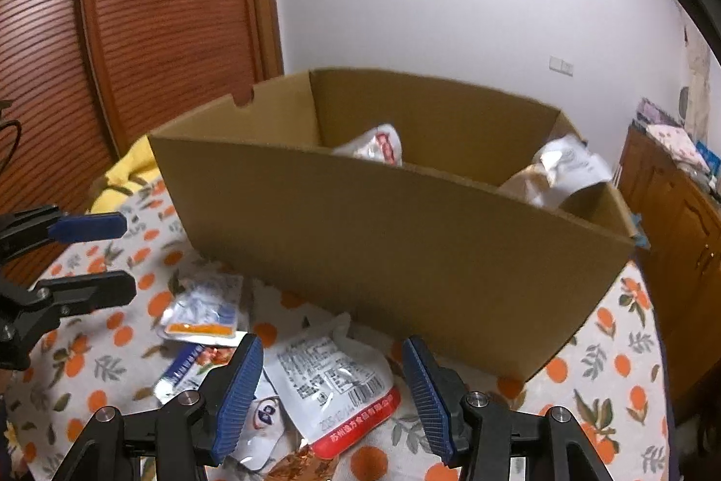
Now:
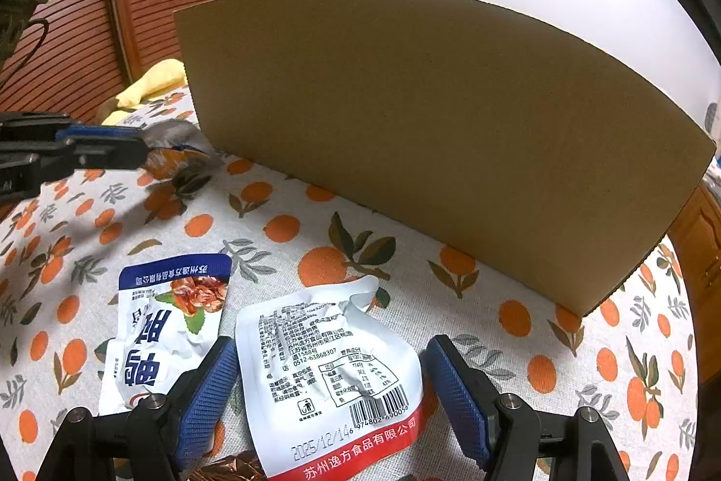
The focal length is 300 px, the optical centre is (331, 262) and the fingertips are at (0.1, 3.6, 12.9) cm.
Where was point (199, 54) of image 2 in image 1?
[175, 176]
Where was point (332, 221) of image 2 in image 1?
[302, 325]
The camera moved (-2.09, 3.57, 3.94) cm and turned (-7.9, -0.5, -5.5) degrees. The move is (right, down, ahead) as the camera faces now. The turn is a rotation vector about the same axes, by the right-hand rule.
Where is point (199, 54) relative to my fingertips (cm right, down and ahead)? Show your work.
Same point in image 1: (175, 176)
Lens distortion: too large to triangulate
Estimated depth ≈ 14.7 cm
Right of the camera ≈ -8.7 cm
Down from the camera ≈ -13.6 cm
Offset = (right, down, depth) - fingertips = (-8.7, -13.6, 14.7) - (0.1, 3.6, 12.9) = (-8.8, -17.2, 1.8) cm
Is that point where the fingertips would close? no
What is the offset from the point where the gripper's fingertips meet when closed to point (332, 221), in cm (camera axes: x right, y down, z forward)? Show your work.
Same point in image 1: (302, 325)
Lens distortion: small
With the camera's turn undone = (302, 325) rotated by (7.9, 0.5, 5.5) degrees = (301, 280)
Shift in y = 280 - 221 = 59 px
Pixels from centre = 280 - 262 = 18 px
Depth = (focal length · move down - pixels from centre · move ahead) / shift = (300 · 3.57 - 18 · 3.94) / 59 = (1071 - 70.92) / 59 = 1000.08 / 59 = 17.0 cm
Right of the camera = (x - centre x) · depth / focal length = (332 - 331) · 17.0 / 300 = 0.1 cm
Down from the camera = (y - centre y) · depth / focal length = (221 - 262) · 17.0 / 300 = -2.3 cm
Offset = (right, down, depth) - fingertips = (0.1, -2.3, 17.0) - (0.1, 3.6, 12.9) = (0.0, -5.9, 4.1) cm
Is that point where the fingertips would close? no
